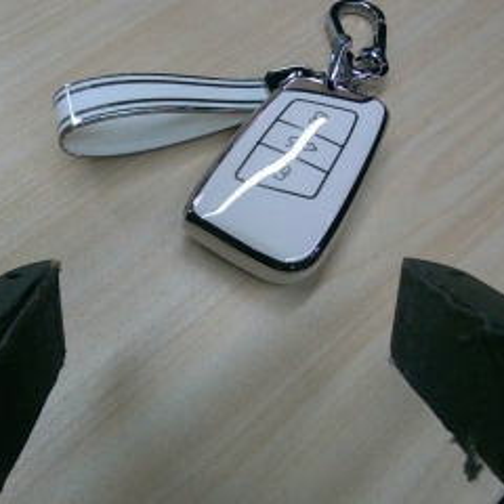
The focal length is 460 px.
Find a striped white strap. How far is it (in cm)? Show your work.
Pixel: (129, 112)
Edge pixels: (158, 74), (166, 143)
Apparent span = √((166 - 158)² + (143 - 74)²) = 69 px
Actual span ≈ 2.1 cm
Distance from the camera = focal length · actual span / apparent span = 460 · 2.1 / 69 = 14.0 cm
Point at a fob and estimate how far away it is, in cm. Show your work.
Pixel: (271, 196)
Edge pixels: (233, 141), (349, 205)
Apparent span = √((349 - 233)² + (205 - 141)²) = 132 px
Actual span ≈ 3.8 cm
Distance from the camera = focal length · actual span / apparent span = 460 · 3.8 / 132 = 13.2 cm
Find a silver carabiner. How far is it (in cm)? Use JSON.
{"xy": [351, 68], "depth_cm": 16.1}
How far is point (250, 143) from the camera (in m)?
0.132
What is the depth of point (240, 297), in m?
0.131
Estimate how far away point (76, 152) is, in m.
0.142
